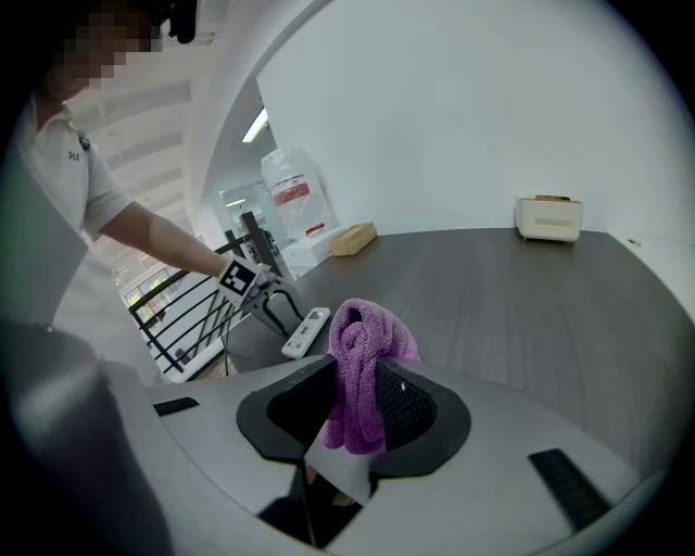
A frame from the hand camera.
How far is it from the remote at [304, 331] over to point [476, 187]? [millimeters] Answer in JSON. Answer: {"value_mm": 719}
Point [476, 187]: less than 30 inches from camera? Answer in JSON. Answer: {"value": true}
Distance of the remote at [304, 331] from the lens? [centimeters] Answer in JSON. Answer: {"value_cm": 32}
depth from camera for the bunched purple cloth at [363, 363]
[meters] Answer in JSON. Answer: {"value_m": 0.09}
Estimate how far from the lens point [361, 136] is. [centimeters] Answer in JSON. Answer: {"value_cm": 59}
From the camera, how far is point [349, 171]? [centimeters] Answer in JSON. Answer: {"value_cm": 72}
